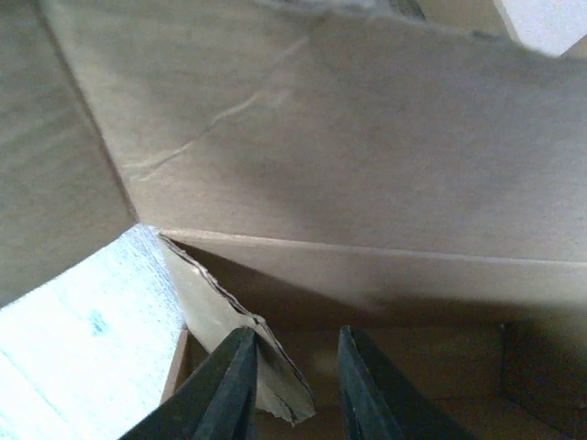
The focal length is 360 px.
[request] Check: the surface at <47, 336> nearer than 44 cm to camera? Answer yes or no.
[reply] Yes.
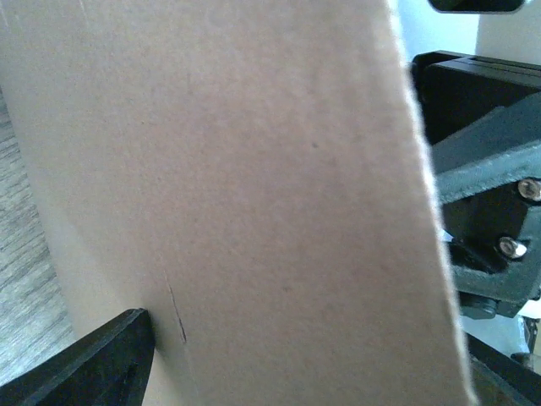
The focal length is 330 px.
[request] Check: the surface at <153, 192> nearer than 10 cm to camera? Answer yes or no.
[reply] Yes.
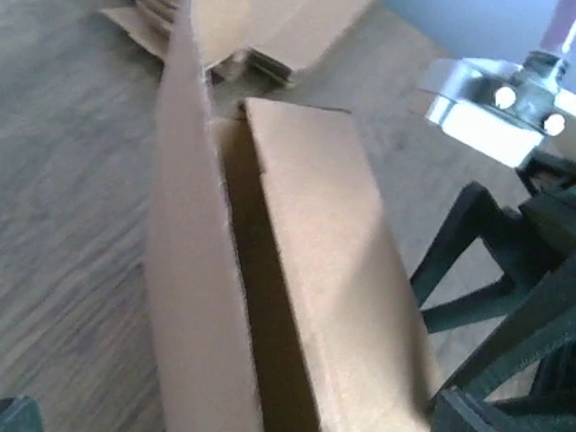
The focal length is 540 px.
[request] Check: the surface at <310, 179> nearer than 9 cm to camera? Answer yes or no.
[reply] No.
